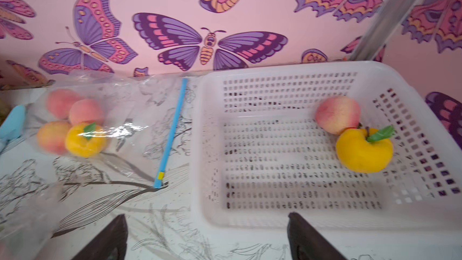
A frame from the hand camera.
Prompt: How much farther forward along the gripper's pointing direction is the white basket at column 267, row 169 than the fingertips? [m]
Response: 0.212m.

Prompt: Compute the lateral displacement of the yellow fruit at column 364, row 156 from the center of the fingertips. [m]
Response: Right by 0.245m.

Prompt: Along the gripper's forward direction, how far do the fingertips have left to the yellow fruit at column 364, row 156? [m]
Response: 0.170m.

Prompt: The white basket sideways from the fingers: how far? [m]
Response: Right by 0.115m.

